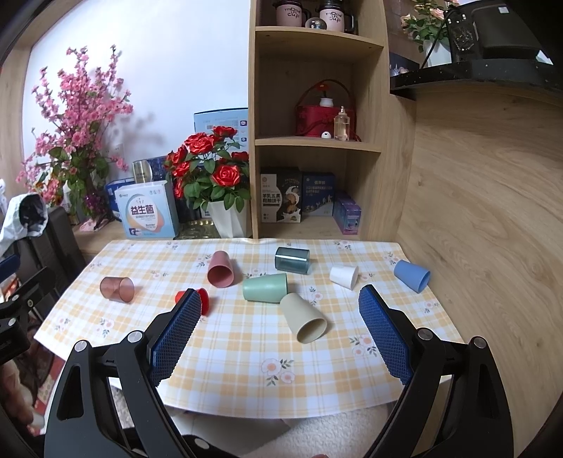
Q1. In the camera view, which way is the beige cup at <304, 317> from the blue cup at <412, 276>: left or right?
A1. left

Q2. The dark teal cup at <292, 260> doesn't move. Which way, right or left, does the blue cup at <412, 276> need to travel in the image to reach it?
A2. left

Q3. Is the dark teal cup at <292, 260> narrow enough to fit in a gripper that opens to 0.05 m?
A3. no

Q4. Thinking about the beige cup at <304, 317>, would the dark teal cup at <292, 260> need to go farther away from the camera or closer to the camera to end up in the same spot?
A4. closer

